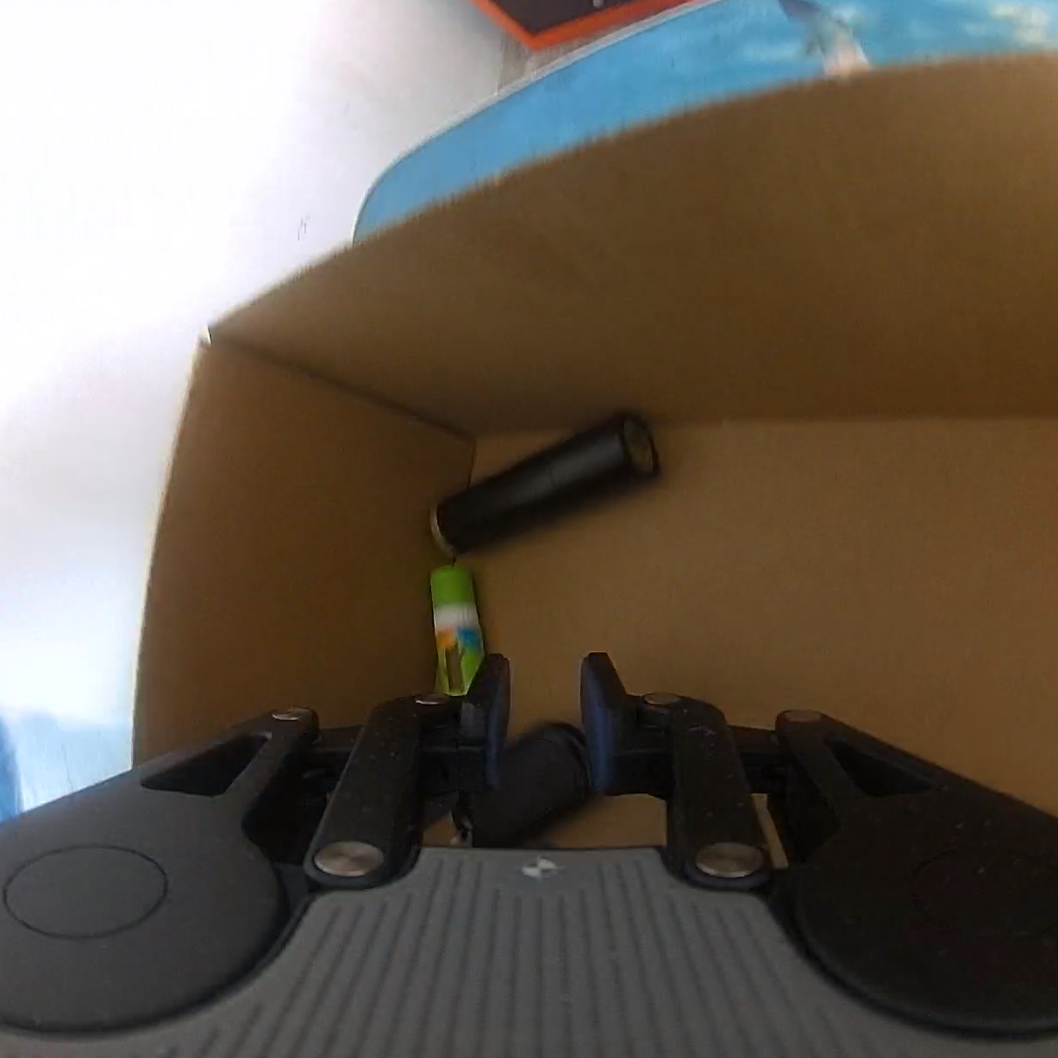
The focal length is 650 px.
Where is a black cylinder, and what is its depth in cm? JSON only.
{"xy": [609, 457], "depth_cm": 19.2}
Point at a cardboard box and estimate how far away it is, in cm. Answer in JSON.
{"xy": [910, 321], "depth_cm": 11.3}
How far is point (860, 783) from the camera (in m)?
0.075
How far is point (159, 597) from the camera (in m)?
0.173
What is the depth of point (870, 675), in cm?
14.8
